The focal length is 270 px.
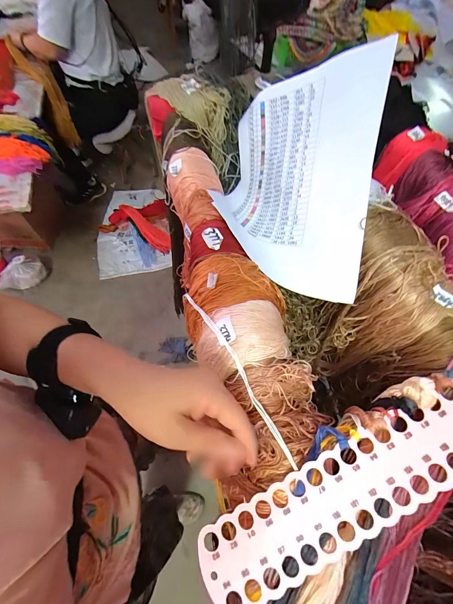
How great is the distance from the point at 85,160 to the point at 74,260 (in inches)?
28.54

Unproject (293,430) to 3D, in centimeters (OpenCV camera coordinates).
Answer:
(5.7, 11.0, 23.1)

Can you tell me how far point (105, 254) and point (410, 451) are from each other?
5.455 feet

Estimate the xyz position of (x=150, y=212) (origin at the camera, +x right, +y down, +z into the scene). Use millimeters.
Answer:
(-469, -557, 1672)

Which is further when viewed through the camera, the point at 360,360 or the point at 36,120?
the point at 36,120

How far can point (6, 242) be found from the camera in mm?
1473

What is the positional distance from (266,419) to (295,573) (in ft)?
0.331

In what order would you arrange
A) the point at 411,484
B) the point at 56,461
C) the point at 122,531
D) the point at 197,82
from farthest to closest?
the point at 197,82, the point at 122,531, the point at 56,461, the point at 411,484

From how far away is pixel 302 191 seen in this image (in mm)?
349

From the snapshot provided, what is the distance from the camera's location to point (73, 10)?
1122mm

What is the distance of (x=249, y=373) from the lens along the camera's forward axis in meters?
0.260

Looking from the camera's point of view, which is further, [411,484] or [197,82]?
[197,82]

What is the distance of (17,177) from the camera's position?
971 mm

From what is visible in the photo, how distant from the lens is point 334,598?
0.184 m

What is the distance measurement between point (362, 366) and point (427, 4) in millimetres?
1834

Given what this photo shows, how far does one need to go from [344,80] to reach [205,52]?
92.40 inches

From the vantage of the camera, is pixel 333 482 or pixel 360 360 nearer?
pixel 333 482

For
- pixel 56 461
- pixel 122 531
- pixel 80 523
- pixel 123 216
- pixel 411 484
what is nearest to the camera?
pixel 411 484

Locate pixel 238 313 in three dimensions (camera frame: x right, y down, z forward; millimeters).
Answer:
(12, 12, 275)

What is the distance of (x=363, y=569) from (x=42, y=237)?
1751 mm

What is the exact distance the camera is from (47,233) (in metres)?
1.468

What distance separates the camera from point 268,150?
39.4 cm

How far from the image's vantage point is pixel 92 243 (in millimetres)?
1542
